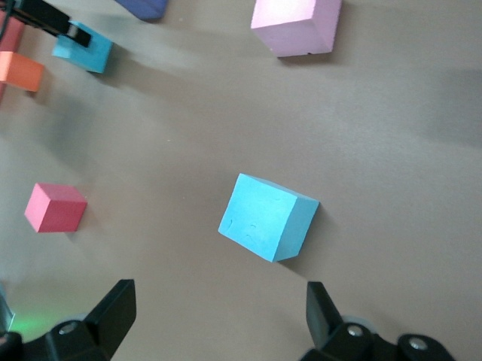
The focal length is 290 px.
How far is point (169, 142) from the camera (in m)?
0.42
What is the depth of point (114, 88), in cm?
51.3
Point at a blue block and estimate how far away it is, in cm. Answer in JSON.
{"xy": [268, 217], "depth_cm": 25.2}
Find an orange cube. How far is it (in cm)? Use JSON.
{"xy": [20, 71], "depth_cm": 63.7}
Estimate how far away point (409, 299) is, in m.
0.24
